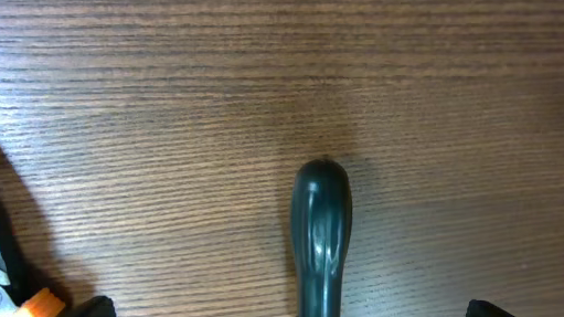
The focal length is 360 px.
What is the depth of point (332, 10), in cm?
12.8
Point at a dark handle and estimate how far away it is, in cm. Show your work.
Position in the image: (320, 210)
Edge pixels: (294, 255), (344, 255)
Size in the image = 344 - 294 = 50 px
True size ≈ 1.9 cm
Distance from the camera = focal length * true size / size in the image = 360 * 1.9 / 50 = 13.7 cm
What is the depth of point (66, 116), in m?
0.129
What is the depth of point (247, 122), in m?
0.136
